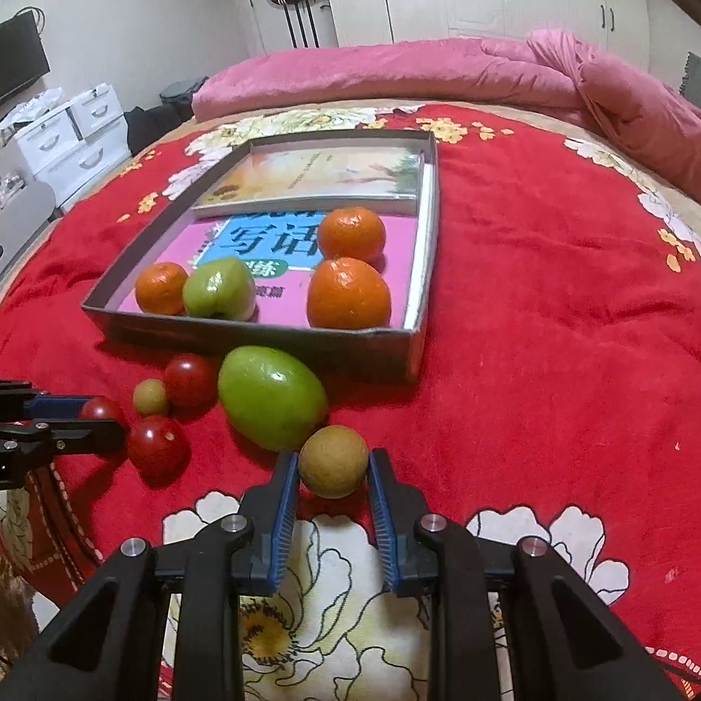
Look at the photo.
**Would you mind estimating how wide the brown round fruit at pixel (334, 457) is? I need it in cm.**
Close to 2.6 centimetres.

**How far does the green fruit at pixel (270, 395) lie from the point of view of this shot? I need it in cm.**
Estimated at 13.4 centimetres.

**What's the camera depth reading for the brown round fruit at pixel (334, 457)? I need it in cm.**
About 10.9 centimetres.

